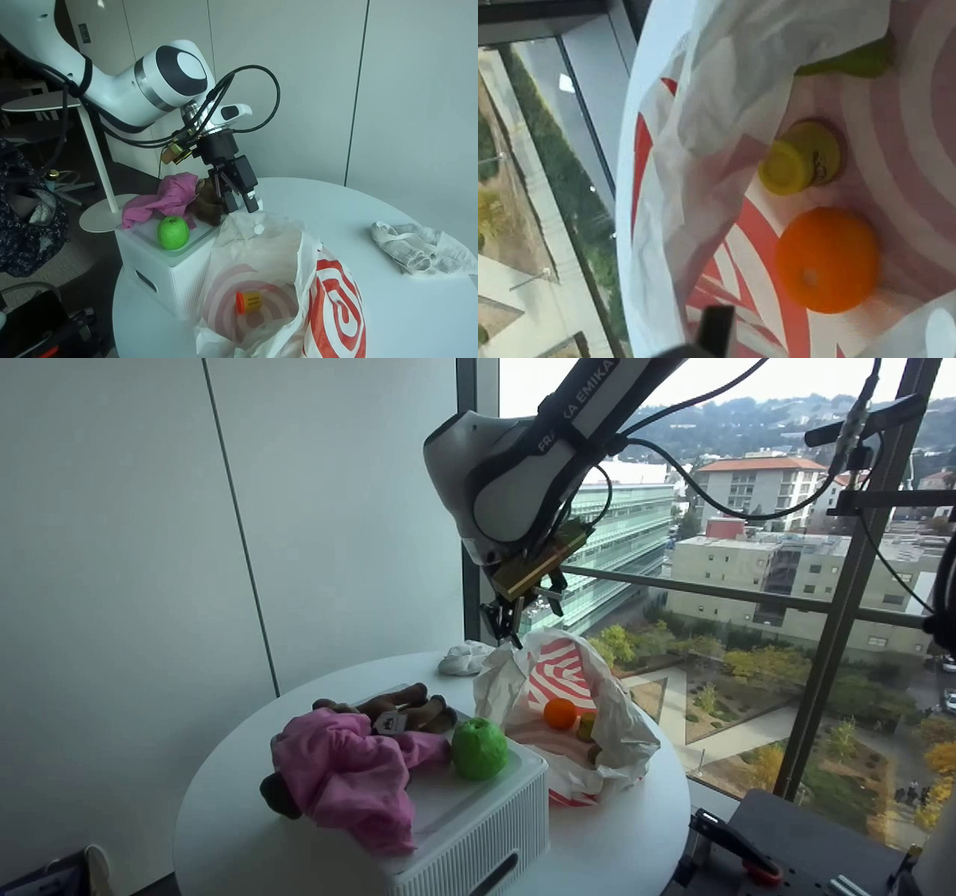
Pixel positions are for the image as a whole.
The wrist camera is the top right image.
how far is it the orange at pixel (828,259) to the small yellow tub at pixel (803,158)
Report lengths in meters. Close to 0.073 m.
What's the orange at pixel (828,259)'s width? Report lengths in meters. Roughly 0.077 m.
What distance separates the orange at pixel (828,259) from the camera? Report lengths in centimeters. Approximately 47.0 cm.
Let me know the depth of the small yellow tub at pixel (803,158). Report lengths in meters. Looks like 0.455 m.
